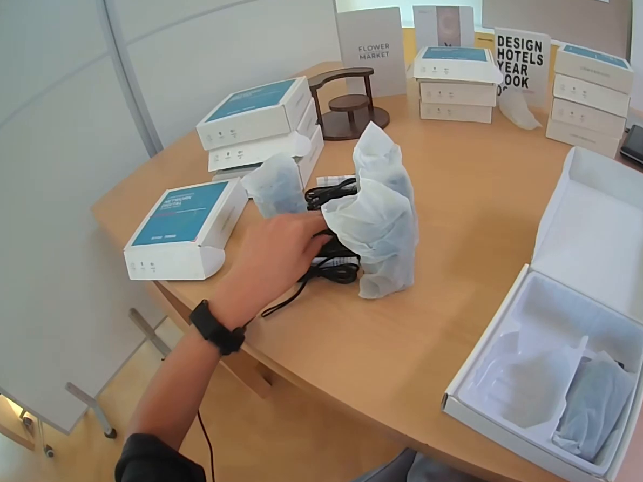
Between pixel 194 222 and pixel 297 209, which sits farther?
pixel 194 222

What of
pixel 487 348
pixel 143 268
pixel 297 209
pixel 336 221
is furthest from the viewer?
pixel 143 268

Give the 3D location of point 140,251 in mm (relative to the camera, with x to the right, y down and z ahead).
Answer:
(-299, 15, 487)

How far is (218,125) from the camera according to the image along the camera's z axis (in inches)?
21.14

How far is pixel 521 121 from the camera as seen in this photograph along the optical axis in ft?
2.010

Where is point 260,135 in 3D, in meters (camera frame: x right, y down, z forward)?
(-0.105, -0.178, 0.534)

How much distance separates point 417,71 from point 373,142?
1.125 ft

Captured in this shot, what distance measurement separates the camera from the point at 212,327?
0.978 ft

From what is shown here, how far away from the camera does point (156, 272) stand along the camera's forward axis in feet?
1.582

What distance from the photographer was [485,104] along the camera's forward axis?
61.9cm

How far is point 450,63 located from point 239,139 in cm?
45.4

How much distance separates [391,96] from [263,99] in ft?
1.544

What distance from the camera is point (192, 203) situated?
539 millimetres

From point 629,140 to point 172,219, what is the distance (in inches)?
39.67

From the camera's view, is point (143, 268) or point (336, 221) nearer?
point (336, 221)

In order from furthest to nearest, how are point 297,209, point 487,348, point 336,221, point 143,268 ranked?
point 143,268
point 297,209
point 336,221
point 487,348

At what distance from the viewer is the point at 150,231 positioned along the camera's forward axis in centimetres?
51.5

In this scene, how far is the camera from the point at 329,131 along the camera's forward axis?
78.3 centimetres

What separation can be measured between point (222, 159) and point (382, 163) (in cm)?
30.9

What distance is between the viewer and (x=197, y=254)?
452 millimetres

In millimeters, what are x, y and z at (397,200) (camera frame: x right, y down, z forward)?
(73, -40, 314)

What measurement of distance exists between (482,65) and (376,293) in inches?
21.18
